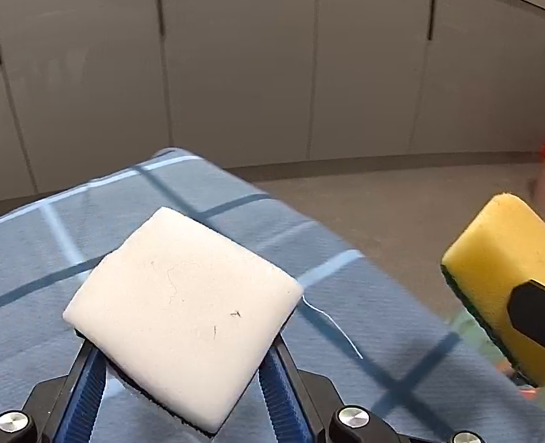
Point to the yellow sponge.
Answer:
[514, 271]

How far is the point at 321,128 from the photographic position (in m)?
1.235

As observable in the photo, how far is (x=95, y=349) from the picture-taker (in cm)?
9.8

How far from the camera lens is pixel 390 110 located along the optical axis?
50.01 inches

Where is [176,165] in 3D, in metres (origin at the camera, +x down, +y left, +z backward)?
(-0.058, 0.097, -0.405)

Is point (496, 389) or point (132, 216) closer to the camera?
point (496, 389)

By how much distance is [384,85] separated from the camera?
1.206 metres

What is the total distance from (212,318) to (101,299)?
3.2 cm

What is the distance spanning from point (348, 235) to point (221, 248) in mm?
1035

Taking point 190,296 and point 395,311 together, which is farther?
point 395,311

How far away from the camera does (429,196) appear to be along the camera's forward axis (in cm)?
133.6

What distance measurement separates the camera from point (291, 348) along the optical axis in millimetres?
240

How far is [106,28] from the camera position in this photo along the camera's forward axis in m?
0.863

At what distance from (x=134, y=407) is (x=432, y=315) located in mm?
209

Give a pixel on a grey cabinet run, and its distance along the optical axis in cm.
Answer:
(184, 55), 97.3 cm

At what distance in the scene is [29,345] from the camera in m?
0.214

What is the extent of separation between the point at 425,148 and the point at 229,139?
0.741 metres

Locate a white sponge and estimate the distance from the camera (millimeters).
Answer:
(184,317), 107 millimeters

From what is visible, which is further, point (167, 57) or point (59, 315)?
point (167, 57)

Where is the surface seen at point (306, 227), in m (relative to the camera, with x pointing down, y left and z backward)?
(0.005, -0.029, -0.338)
